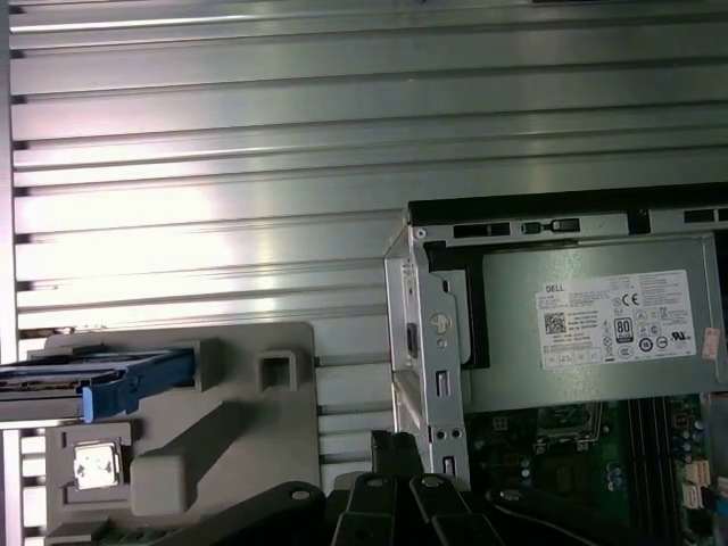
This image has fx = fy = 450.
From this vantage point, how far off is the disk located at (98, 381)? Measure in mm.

Approximately 221 millimeters.

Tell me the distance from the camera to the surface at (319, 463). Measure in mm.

I'd say 363 millimeters.

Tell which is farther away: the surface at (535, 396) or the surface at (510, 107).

The surface at (510, 107) is the more distant one.

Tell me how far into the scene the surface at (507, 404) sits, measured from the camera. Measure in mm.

Approximately 216 millimeters.

